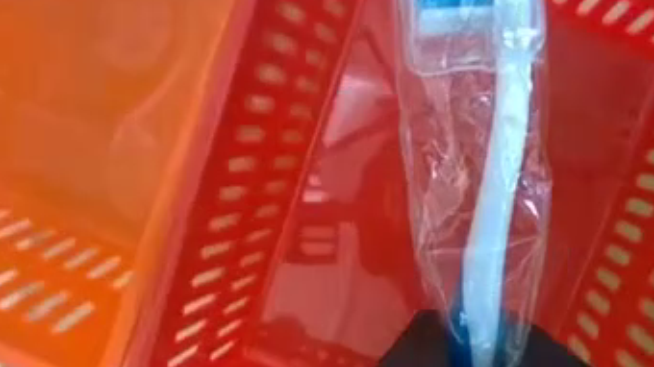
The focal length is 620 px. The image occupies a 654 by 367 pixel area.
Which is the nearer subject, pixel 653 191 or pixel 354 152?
pixel 653 191

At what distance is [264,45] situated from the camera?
0.135m

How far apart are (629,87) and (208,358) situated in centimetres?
13.5

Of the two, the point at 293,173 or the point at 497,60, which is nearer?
the point at 497,60

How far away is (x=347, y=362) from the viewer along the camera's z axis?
0.184m

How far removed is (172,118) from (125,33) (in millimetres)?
26

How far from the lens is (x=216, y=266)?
5.93 inches

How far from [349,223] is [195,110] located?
66 millimetres

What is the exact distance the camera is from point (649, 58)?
0.161 m

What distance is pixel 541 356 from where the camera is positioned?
0.079 metres

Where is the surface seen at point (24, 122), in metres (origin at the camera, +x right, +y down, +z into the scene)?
(-0.087, -0.017, 0.197)

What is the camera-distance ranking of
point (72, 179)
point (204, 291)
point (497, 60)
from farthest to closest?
point (72, 179) > point (204, 291) > point (497, 60)

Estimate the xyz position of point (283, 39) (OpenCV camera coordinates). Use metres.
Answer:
(-0.009, -0.032, 0.143)

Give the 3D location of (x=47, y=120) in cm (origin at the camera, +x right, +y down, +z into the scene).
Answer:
(-8.0, -1.8, 19.6)

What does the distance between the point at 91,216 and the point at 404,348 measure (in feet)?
0.444

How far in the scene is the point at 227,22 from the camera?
4.97 inches

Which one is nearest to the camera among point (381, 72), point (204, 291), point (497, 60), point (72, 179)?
point (497, 60)

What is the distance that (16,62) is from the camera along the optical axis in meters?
0.196

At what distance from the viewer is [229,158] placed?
5.43 inches

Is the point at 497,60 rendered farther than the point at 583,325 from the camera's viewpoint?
No

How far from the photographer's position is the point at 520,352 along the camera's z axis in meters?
0.081

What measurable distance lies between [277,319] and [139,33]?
9.1 centimetres

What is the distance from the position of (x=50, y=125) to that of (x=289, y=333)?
9.2cm
